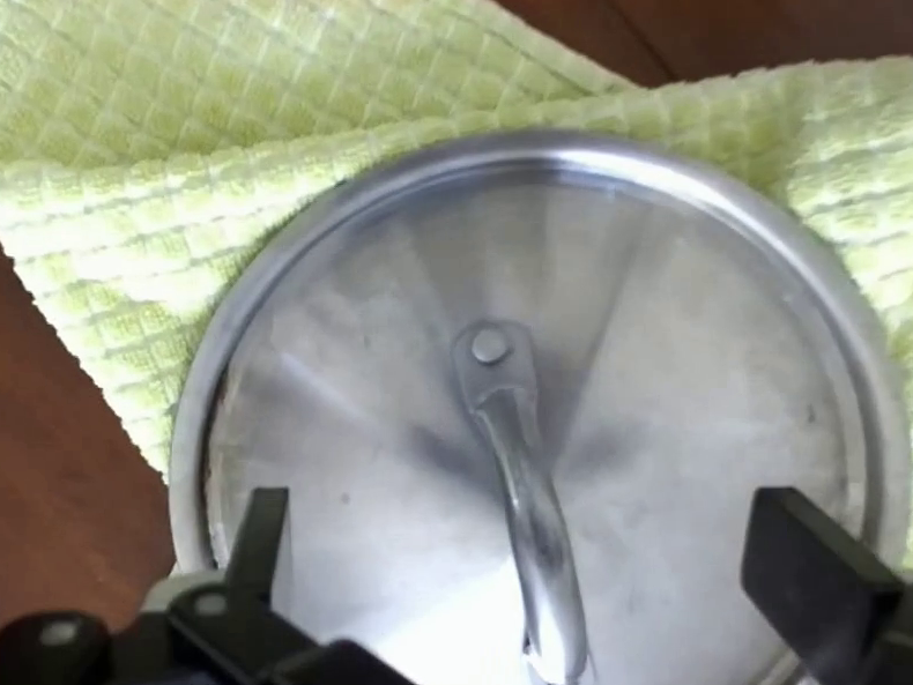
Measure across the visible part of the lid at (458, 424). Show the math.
Physical span ~ 18.7 cm
Edge pixels: (175, 435), (900, 408)
Span in the image = sqrt((900 - 175)**2 + (435 - 408)**2) = 726 px
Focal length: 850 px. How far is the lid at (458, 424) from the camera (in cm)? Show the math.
Depth = focal length * physical span / span in the image = 850 * 18.7 / 726 = 21.9 cm
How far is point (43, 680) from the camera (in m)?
0.098
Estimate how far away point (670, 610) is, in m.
0.228
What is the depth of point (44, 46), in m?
0.220
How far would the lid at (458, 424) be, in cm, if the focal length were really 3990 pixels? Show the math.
Depth = focal length * physical span / span in the image = 3990 * 18.7 / 726 = 102.8 cm
